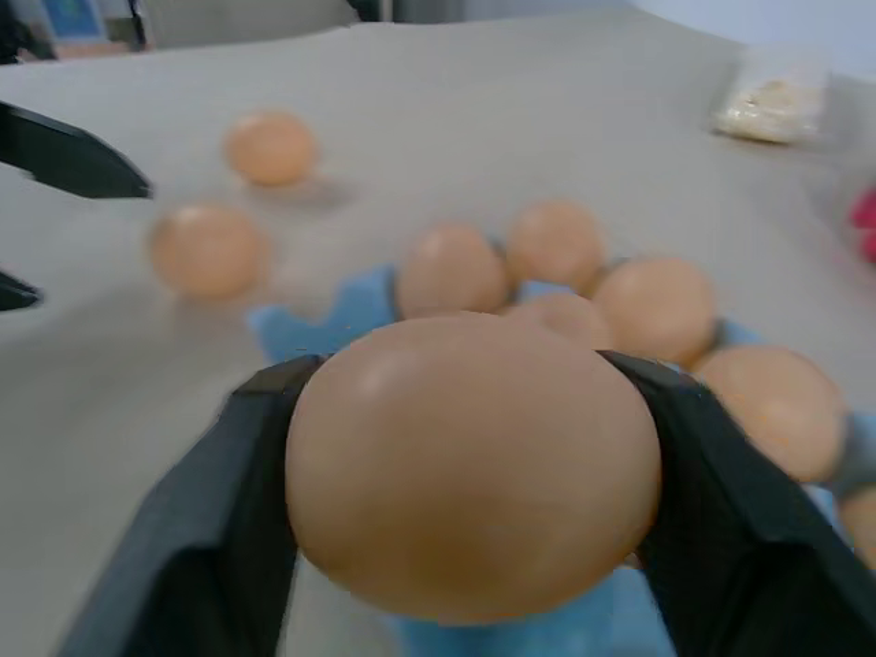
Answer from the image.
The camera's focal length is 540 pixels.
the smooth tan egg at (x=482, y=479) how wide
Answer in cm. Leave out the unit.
4.8

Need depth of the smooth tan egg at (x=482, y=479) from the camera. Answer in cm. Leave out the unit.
6.4

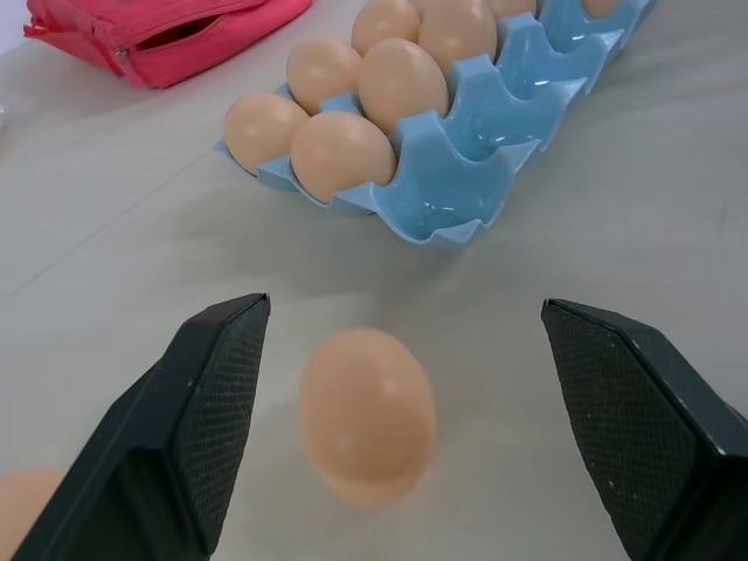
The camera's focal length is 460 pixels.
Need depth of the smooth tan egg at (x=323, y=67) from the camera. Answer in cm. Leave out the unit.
22.9

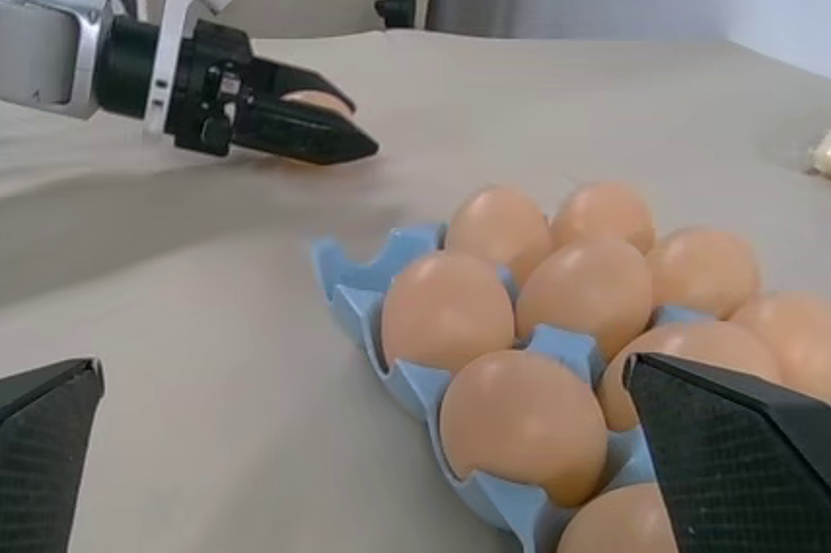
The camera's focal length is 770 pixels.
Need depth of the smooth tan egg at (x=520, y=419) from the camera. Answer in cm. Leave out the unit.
18.6

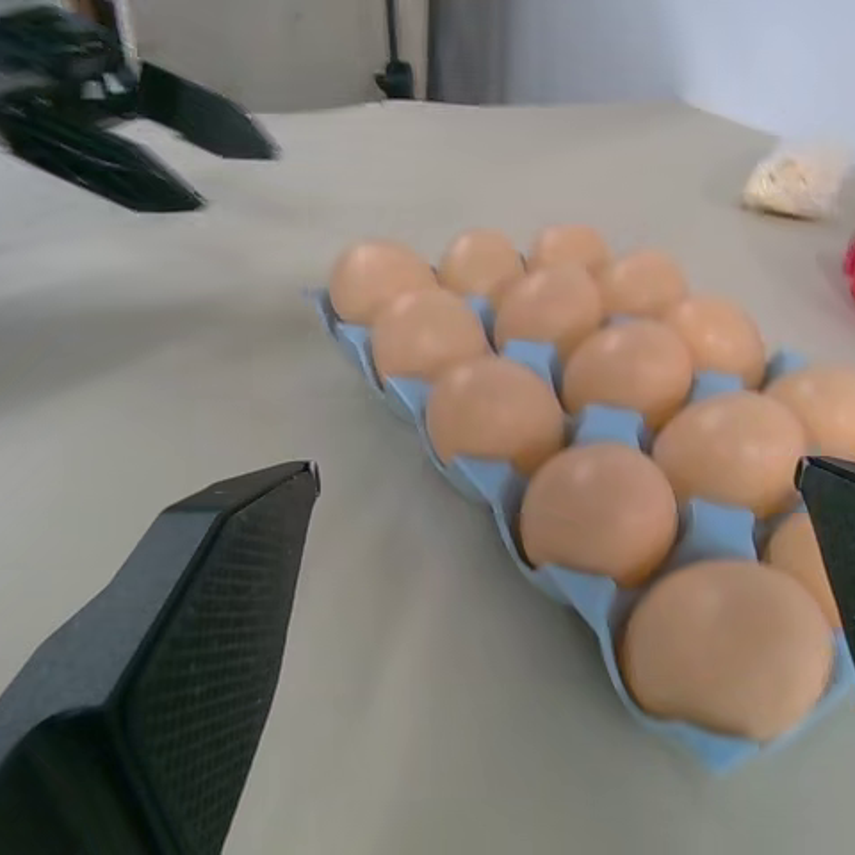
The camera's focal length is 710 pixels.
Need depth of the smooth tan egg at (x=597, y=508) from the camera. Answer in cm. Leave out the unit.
17.8

